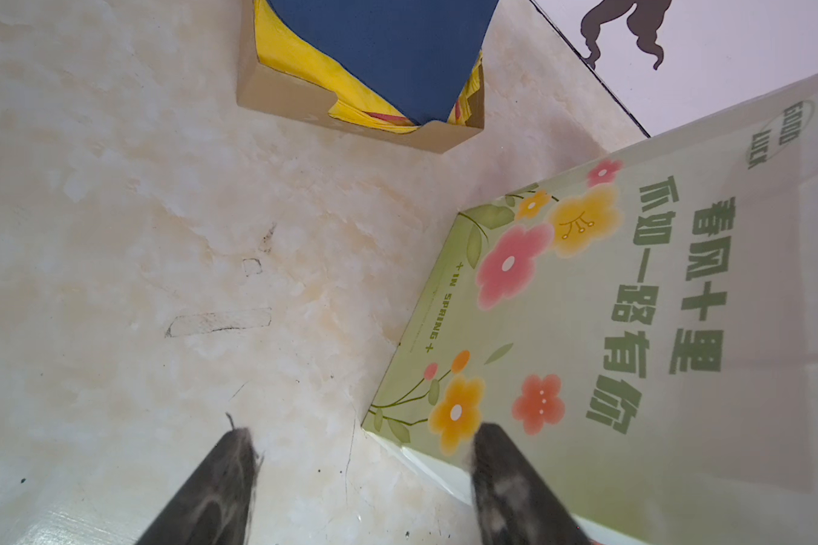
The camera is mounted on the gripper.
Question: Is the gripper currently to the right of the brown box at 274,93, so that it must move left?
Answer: Yes

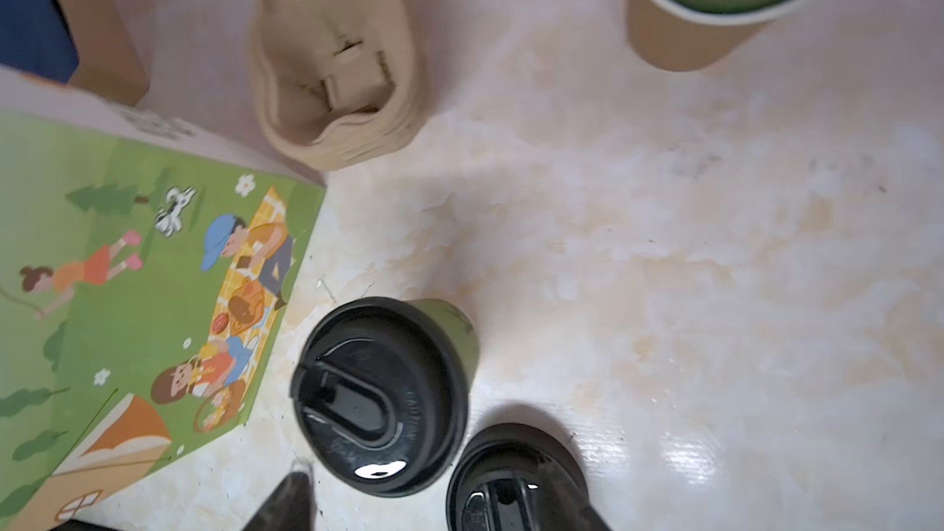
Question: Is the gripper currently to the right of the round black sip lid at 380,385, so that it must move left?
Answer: Yes

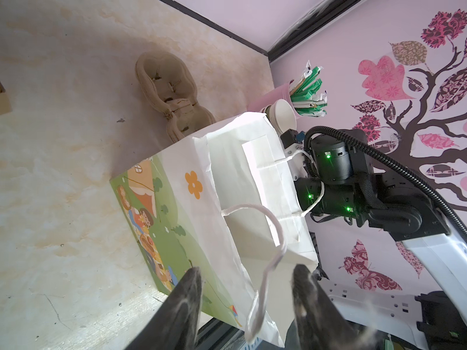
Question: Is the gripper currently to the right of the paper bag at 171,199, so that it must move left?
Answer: Yes

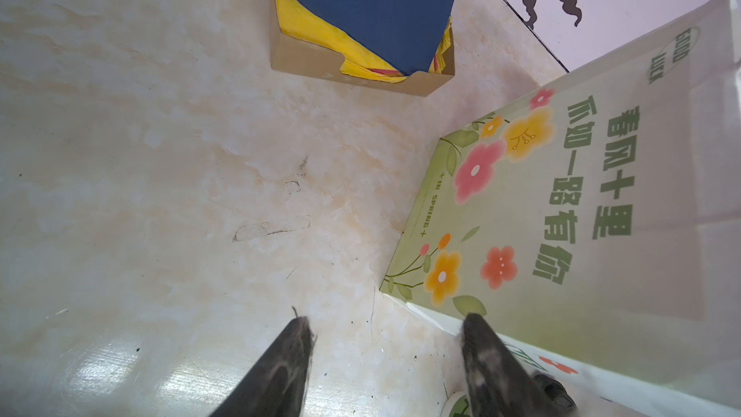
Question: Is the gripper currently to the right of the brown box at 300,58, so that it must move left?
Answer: Yes

